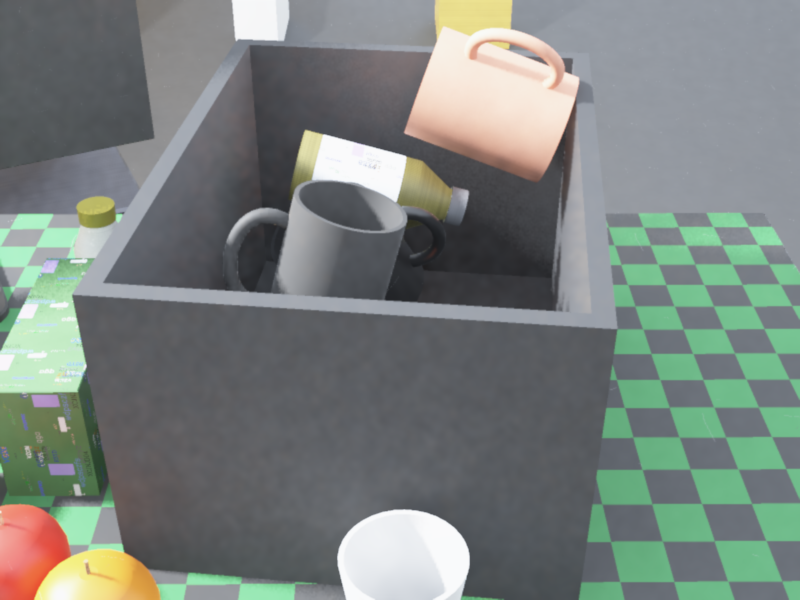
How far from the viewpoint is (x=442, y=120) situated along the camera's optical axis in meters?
0.819

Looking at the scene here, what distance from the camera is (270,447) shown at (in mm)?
646

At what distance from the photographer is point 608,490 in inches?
30.81

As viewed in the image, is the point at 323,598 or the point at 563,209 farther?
the point at 563,209

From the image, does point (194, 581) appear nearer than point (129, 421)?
No

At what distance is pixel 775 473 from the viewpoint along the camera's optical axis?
2.617ft

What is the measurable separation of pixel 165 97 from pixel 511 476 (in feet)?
10.501

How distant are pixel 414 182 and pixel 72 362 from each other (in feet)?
0.957

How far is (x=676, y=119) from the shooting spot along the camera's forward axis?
137.20 inches

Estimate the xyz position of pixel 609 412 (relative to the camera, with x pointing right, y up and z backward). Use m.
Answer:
(0.167, -0.090, -0.855)

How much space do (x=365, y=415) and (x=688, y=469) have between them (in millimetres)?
300

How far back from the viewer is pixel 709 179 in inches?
123.60

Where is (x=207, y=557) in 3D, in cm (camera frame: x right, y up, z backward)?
(-12.7, -16.9, -70.7)

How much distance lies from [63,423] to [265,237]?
0.335 m

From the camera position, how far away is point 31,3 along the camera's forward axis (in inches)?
35.50

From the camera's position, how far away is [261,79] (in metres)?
0.932

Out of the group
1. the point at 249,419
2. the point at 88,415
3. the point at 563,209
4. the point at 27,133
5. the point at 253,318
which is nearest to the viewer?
the point at 253,318
